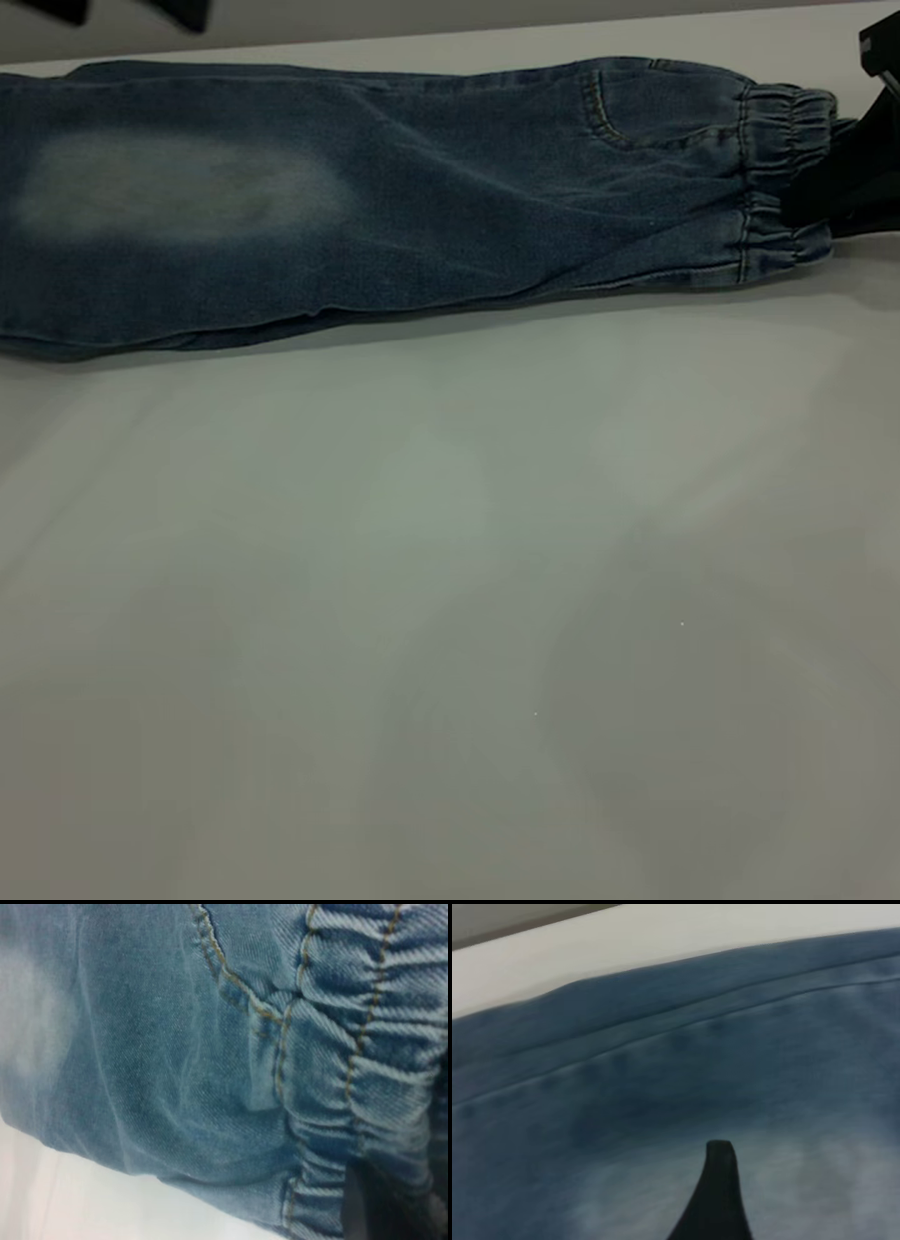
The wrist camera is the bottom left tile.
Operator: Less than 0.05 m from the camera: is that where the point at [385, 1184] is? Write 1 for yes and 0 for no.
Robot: 0
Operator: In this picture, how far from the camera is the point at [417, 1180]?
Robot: That's 10.8 cm.
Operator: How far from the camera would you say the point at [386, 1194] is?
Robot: 10.4 cm or so.
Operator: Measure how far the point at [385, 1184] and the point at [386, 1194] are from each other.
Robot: 0.4 cm
